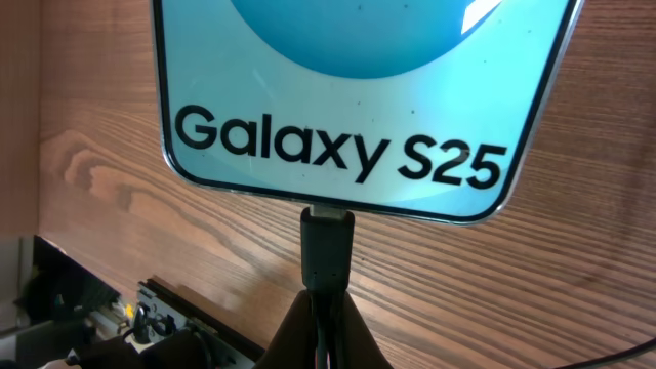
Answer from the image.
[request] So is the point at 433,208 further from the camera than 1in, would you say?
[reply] yes
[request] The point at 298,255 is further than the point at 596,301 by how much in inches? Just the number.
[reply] 4.9
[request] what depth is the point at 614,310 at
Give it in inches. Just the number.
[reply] 8.6
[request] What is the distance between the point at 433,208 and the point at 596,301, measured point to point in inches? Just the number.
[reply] 9.4
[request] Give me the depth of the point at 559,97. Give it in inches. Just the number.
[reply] 9.0
